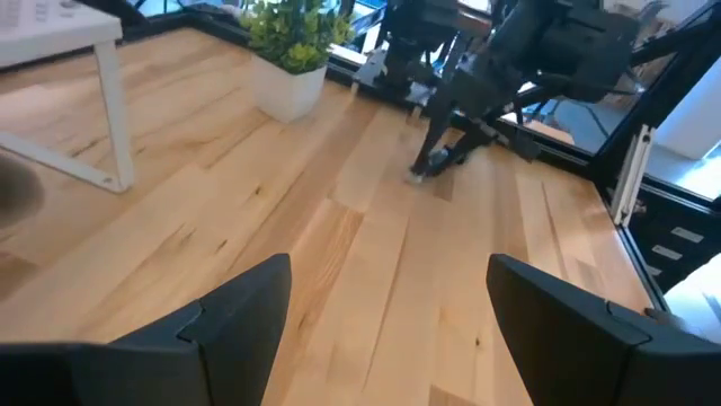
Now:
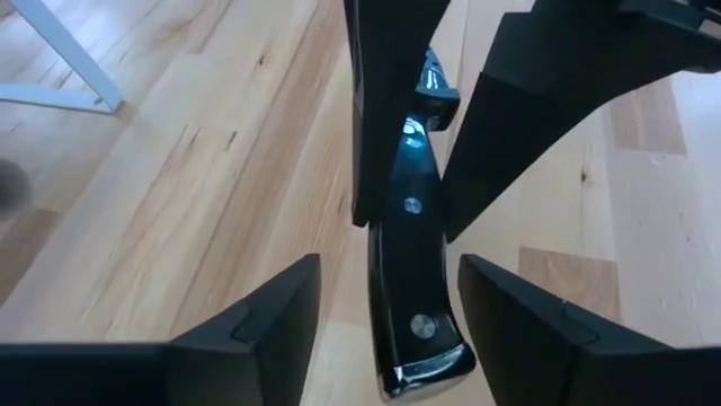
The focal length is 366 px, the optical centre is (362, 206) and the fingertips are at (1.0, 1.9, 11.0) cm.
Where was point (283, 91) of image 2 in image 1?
[270, 220]
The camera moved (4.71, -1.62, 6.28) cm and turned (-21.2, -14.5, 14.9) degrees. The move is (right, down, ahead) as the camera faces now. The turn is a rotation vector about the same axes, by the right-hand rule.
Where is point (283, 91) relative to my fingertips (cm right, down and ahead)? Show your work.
Same point in image 1: (270, 220)
Lens distortion: small
Corrected for the turn = (270, 220) rotated by (21.2, 14.5, -14.9) degrees = (351, 95)
Parallax in x = 351 − 283 = 68 px
Pixels from centre = 351 − 362 = -11 px
Depth = (focal length × move right − pixels from centre × move ahead) / parallax = (366 × 4.71 − (-11) × 6.28) / 68 = (1723.86 − (-69.08)) / 68 = 1792.94 / 68 = 26.4 cm
Right of the camera = (x − centre x) × depth / focal length = (283 − 362) × 26.4 / 366 = -5.7 cm
Down from the camera = (y − centre y) × depth / focal length = (91 − 206) × 26.4 / 366 = -8.3 cm
Offset = (right, down, depth) − fingertips = (-5.7, -8.3, 26.4) − (1.0, 1.9, 11.0) = (-6.7, -10.2, 15.4) cm
Between the fingers? no
